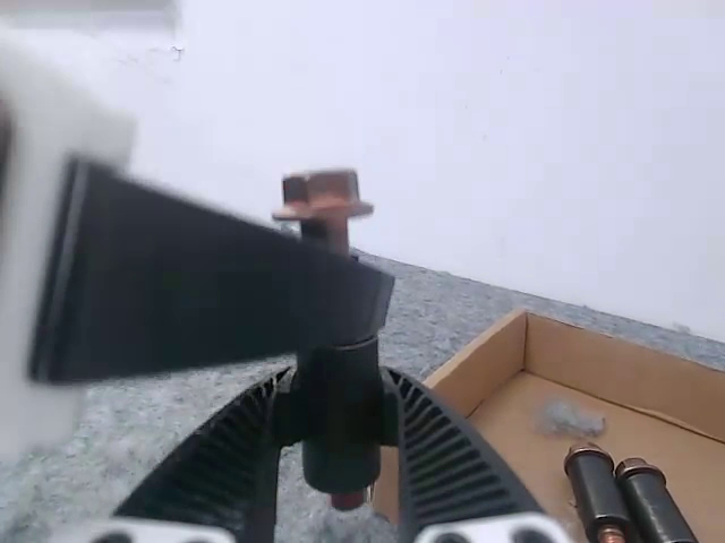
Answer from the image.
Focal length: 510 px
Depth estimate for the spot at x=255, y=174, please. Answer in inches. Around 22.3 in.
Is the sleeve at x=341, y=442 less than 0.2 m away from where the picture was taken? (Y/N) Y
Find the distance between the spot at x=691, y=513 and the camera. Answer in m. 0.220 m.
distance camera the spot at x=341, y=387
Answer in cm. I'd estimate 11.1 cm.
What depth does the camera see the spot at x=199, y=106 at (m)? Its depth is about 0.575 m.
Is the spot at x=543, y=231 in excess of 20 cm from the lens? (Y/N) Y
